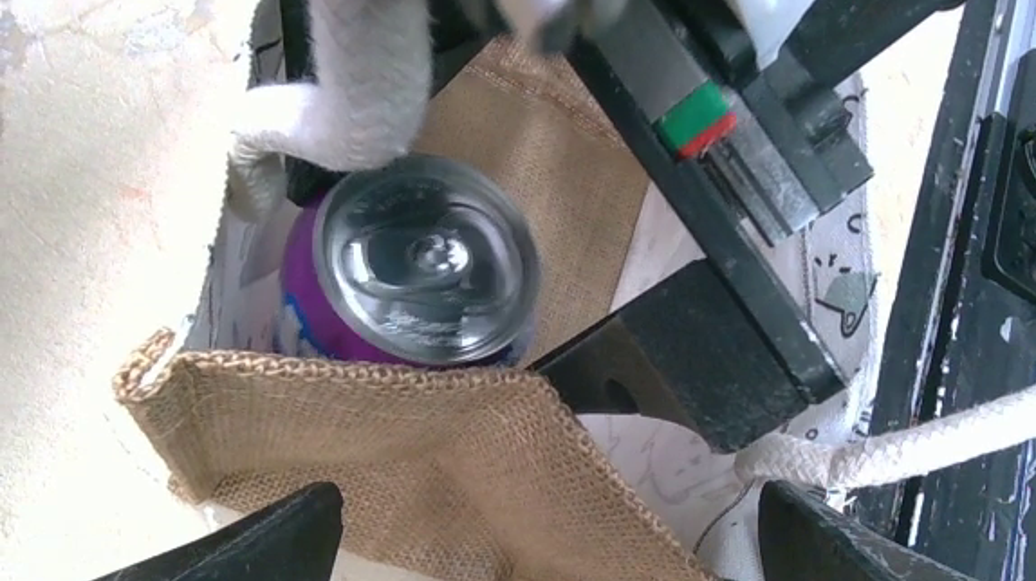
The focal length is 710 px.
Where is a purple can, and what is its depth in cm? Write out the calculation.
Pixel: (410, 267)
Edge pixels: (285, 249), (539, 270)
Size in pixels = √((539 - 285)² + (270 - 249)²) = 255 px
Real size ≈ 5.9 cm
Depth = focal length × real size / size in pixels = 710 × 5.9 / 255 = 16.4 cm
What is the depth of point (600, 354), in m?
0.126
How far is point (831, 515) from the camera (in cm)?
11.9
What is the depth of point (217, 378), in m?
0.124
